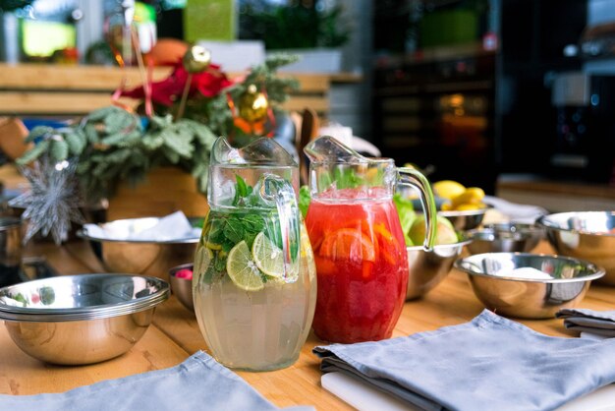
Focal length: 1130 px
Q: Guess how far the stainless steel bowl at 528,282 is from the lens.
a. 1.44 m
b. 0.99 m
c. 0.47 m
d. 0.68 m
A: a.
Q: Quick one: depth of the glass pitcher with red drink at 360,241?
a. 1.32 m
b. 5.88 m
c. 2.79 m
d. 0.63 m
A: a.
Q: Depth estimate for the silver snowflake ornament at 50,199, please.
a. 0.92 m
b. 1.91 m
A: b.
Q: Estimate how far from the lens pixel 351,186 is.
a. 1.33 m
b. 2.29 m
A: a.
Q: Find the depth of the glass pitcher with lemonade at 253,260.
a. 1.24 m
b. 0.60 m
A: a.
Q: Could you estimate how far pixel 372,300 is from the camera?
a. 1.33 m
b. 2.66 m
A: a.
